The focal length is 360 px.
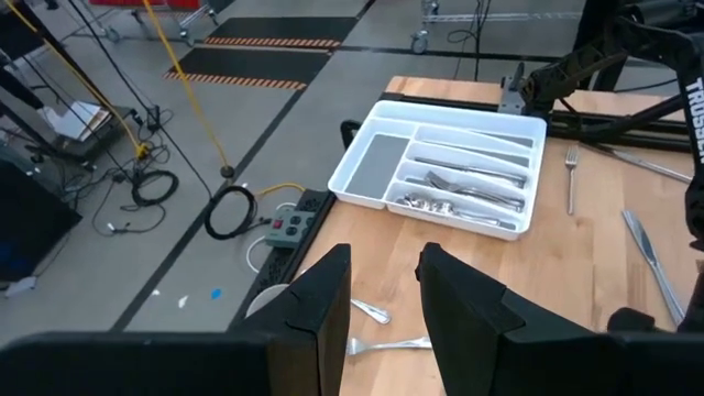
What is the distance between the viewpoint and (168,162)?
2369 millimetres

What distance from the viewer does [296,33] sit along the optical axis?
10.465 feet

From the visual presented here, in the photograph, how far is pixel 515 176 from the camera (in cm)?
71.1

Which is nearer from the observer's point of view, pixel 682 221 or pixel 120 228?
pixel 682 221

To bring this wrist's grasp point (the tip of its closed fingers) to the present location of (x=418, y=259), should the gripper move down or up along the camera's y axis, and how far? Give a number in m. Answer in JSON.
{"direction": "down", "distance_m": 0.086}

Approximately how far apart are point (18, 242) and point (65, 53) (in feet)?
4.18

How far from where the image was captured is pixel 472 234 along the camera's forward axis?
2.173 ft

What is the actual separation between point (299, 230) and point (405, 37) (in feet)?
7.66

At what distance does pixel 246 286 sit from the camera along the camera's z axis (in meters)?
1.67

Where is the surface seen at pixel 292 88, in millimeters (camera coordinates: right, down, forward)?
(-468, -840, 2650)

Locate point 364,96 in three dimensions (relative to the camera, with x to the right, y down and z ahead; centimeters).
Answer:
(6.7, -71.8, 243.6)

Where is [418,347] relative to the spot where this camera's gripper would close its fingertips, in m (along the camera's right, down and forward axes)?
(0.089, 0.208, 0.444)

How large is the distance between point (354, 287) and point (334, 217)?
16.5 centimetres

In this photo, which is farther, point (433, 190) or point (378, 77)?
point (378, 77)

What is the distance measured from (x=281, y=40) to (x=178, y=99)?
1027 millimetres

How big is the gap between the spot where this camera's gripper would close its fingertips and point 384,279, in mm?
543

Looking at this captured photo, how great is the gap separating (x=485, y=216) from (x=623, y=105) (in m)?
0.45

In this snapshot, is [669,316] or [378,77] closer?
[669,316]

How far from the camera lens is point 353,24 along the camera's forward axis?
10.211 feet

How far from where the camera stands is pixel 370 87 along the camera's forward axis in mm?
2491

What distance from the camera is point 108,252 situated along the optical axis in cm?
195.9

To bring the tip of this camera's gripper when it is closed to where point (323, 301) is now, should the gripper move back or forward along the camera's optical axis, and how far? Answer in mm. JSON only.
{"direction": "back", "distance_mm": 41}

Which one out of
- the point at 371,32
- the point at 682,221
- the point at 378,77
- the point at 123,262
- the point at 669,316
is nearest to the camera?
the point at 669,316

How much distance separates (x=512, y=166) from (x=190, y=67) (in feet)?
10.54

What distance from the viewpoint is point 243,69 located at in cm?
295.4

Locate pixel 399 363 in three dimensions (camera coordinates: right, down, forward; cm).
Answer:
(6.9, 24.9, 54.5)

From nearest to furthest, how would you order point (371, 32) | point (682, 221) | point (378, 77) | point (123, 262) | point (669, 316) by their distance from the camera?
point (669, 316)
point (682, 221)
point (123, 262)
point (378, 77)
point (371, 32)
